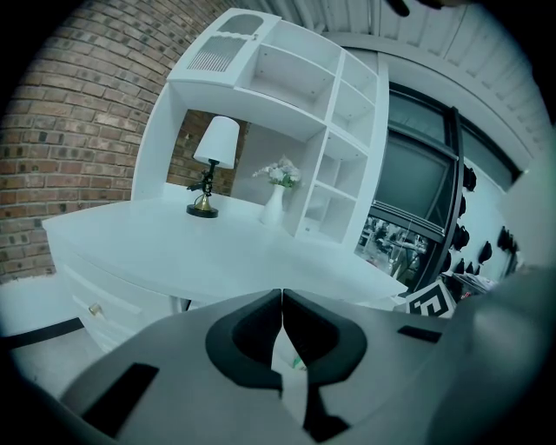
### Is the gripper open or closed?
closed or nearly closed

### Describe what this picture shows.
A wide-angle view past a gripper shows a white desk with shelves above it, holding a lamp and a vase of flowers, beside a brick wall and a dark-framed window.

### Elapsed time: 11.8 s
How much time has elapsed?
The elapsed time is 11.8 seconds.

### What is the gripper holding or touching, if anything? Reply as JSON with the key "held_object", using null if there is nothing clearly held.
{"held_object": null}

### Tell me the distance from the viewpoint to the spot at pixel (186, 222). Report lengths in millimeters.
371

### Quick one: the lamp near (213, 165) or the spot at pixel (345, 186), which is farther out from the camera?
spot at pixel (345, 186)

